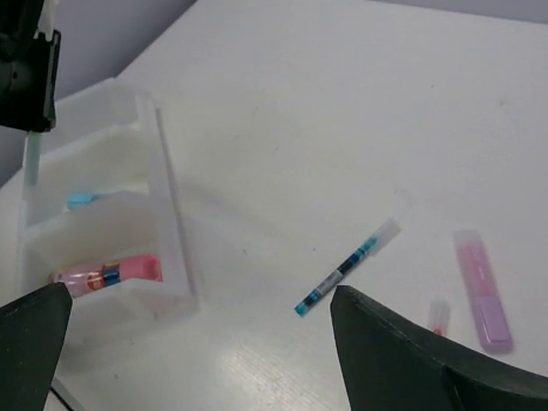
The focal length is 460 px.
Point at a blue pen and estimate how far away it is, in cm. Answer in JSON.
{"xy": [384, 235], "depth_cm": 47.8}
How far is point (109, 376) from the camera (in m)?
0.490
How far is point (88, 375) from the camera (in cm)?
49.8
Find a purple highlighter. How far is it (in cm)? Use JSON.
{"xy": [493, 331], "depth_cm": 39.4}
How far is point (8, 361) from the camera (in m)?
0.108
